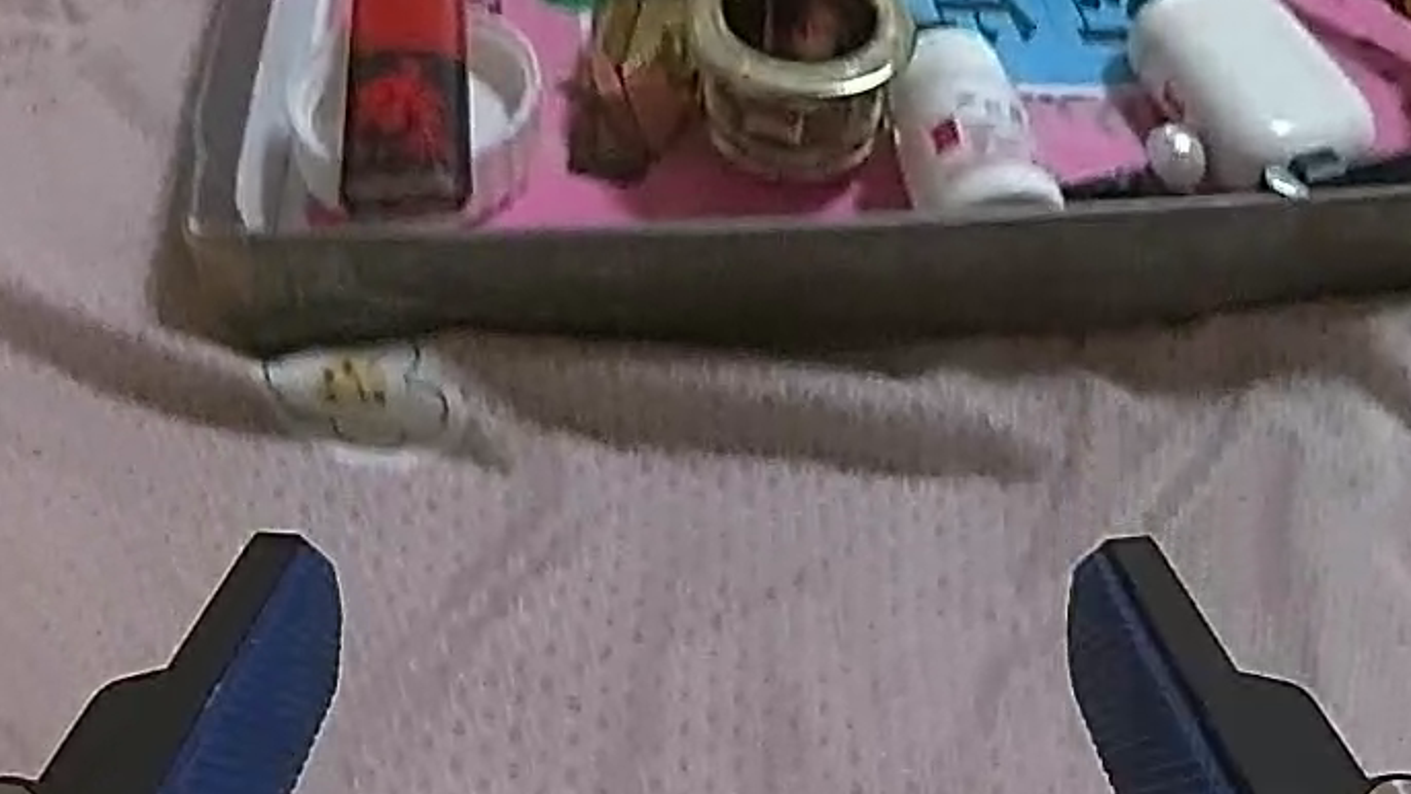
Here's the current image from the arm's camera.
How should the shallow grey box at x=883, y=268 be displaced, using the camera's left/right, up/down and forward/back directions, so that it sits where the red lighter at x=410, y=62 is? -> left: 8.4 cm, up: 3.7 cm and forward: 1.0 cm
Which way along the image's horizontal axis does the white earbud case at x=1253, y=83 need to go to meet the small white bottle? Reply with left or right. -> left
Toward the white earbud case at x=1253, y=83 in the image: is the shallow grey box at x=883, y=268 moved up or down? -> up
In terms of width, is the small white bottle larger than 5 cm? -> nope
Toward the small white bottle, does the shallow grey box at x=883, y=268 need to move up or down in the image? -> up
